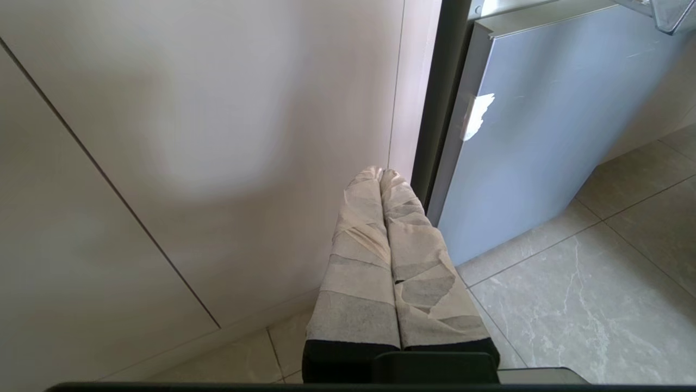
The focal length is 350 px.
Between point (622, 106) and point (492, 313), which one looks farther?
point (492, 313)

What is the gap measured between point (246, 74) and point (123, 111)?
0.139 m

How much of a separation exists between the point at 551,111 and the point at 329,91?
1.517 feet

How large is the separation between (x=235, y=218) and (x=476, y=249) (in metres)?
0.757

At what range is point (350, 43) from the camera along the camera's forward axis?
46.8 centimetres

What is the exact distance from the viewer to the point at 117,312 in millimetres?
588

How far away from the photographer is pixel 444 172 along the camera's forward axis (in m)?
0.715

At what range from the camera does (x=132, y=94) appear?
36.8 cm

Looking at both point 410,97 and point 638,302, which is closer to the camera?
point 410,97

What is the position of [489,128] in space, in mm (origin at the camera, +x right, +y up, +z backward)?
(252, 130, -630)

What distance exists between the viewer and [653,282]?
108.7cm

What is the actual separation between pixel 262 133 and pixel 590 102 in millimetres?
687

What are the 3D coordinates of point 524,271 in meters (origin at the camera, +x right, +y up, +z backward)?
(0.559, -0.224, -1.110)

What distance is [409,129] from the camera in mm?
665

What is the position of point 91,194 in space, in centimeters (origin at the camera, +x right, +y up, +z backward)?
(-30.6, 0.8, -41.6)

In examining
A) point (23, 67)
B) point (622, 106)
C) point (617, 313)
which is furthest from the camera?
point (617, 313)

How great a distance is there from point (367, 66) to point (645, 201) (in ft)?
4.397

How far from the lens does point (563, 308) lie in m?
1.033

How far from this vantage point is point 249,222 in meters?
0.608

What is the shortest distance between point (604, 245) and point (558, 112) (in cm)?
71.5

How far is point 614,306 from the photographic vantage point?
103.8 cm

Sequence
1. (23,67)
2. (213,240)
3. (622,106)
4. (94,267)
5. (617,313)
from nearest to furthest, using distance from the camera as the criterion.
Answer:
1. (23,67)
2. (94,267)
3. (213,240)
4. (622,106)
5. (617,313)

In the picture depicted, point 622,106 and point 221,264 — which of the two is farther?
point 622,106
